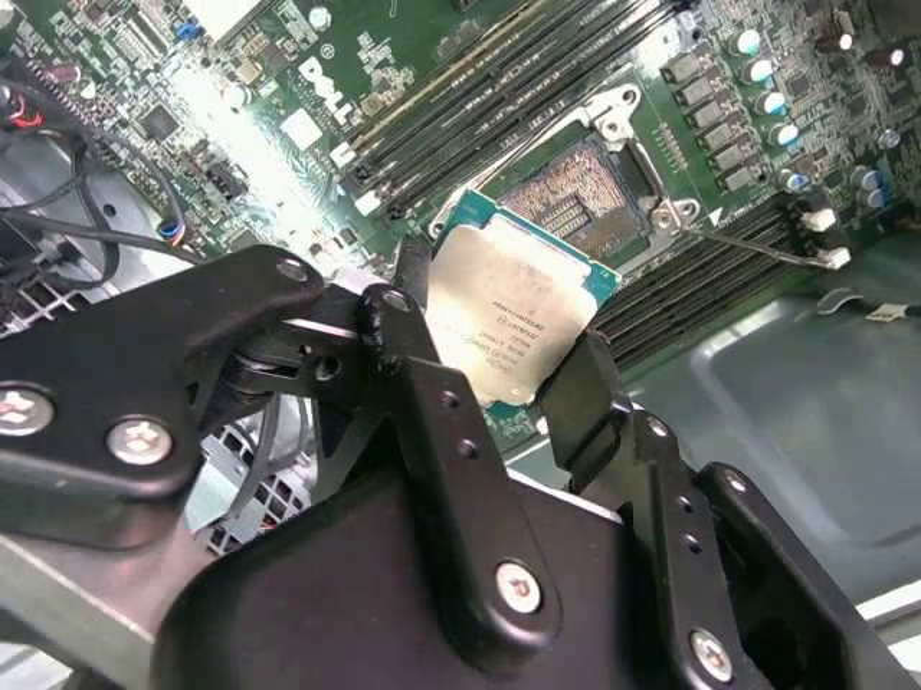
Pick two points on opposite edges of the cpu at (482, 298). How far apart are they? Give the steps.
Real size ≈ 4.2 cm
Edge pixels: (430, 267), (569, 349)
Size in the image = √((569 - 430)² + (349 - 267)²) = 161 px
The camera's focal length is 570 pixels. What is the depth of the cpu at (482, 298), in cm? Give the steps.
Depth = focal length × real size / size in the image = 570 × 4.2 / 161 = 14.9 cm
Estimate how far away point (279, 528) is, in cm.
6.7
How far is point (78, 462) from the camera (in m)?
0.056
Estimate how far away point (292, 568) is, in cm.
6.0
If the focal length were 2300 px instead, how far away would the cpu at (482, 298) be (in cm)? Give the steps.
Depth = focal length × real size / size in the image = 2300 × 4.2 / 161 = 60.0 cm
